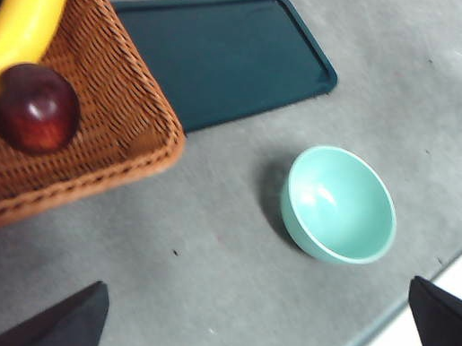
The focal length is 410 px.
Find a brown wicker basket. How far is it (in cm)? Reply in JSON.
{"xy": [129, 138], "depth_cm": 35.8}
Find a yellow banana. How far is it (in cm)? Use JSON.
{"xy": [17, 37], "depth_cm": 31.5}
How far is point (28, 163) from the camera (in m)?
0.324
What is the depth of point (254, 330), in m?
0.354
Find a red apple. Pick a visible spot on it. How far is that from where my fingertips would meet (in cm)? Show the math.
Where the fingertips would meet: pixel (263, 290), depth ≈ 12.3 cm
Red apple: pixel (35, 108), depth ≈ 28.5 cm
Ahead = object depth − fingertip depth = 28.5 − 12.3 = 16.2 cm
Right of the fingertips ≈ -15.8 cm
Down from the fingertips ≈ -8.8 cm
Straight-line distance = √(ahead² + right² + down²) = √(16.2² + (-15.8)² + (-8.8)²) = 24.3 cm
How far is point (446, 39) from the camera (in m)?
0.729
